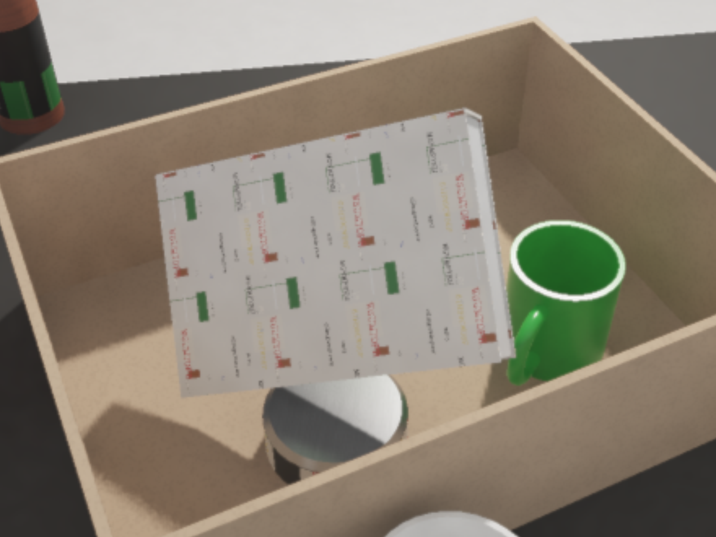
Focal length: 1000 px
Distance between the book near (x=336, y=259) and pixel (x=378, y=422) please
100 millimeters

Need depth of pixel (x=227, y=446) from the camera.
606 millimeters

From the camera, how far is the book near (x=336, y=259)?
547 millimeters

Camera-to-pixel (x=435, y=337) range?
524 millimeters

